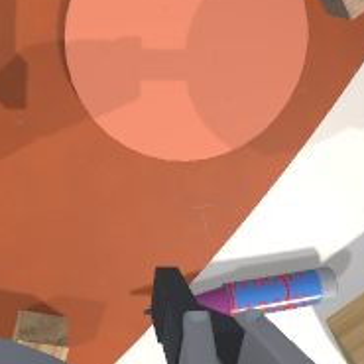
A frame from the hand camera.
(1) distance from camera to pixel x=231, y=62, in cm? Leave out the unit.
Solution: 21.4
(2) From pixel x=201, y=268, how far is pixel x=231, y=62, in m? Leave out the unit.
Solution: 0.096
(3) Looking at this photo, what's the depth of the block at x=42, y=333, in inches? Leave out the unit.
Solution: 9.1
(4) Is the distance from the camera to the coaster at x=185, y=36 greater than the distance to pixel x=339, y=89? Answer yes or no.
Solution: No.
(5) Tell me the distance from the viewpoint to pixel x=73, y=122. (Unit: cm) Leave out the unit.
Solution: 21.2
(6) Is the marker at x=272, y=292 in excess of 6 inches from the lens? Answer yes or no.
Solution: Yes.
